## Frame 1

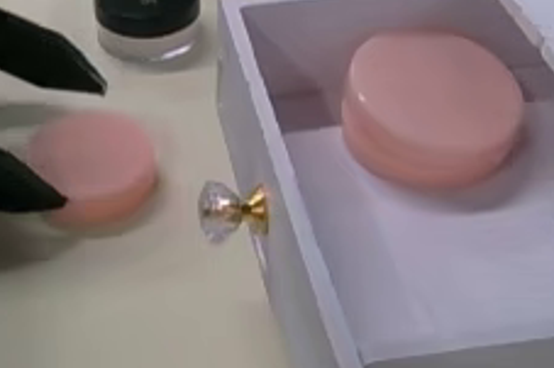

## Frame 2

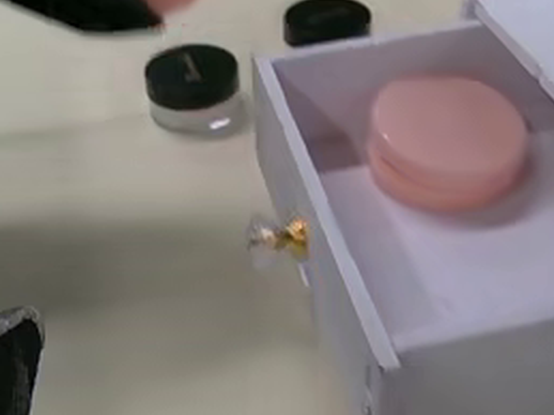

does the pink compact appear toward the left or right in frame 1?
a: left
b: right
b

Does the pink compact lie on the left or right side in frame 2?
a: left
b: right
b

